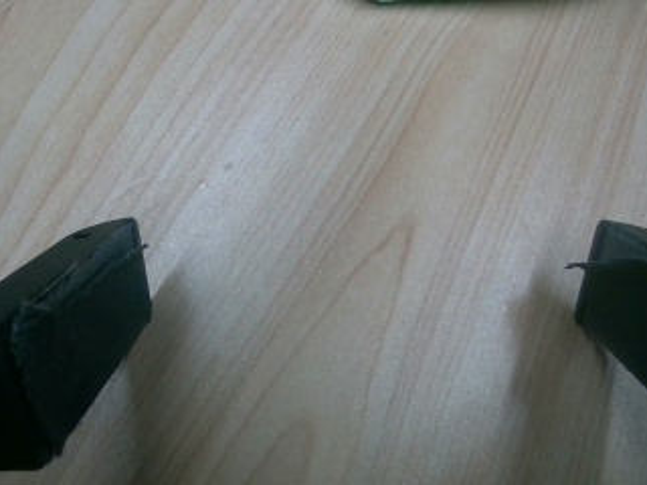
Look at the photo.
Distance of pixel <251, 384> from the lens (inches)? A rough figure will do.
4 inches from the camera.
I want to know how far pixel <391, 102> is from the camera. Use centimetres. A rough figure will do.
12 centimetres, roughly.
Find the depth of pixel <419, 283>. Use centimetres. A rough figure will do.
The depth is 10 centimetres.
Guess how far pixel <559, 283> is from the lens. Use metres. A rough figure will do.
The camera is 0.10 metres from pixel <559, 283>.
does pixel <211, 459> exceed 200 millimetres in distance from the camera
No.
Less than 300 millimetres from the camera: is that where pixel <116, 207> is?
Yes.
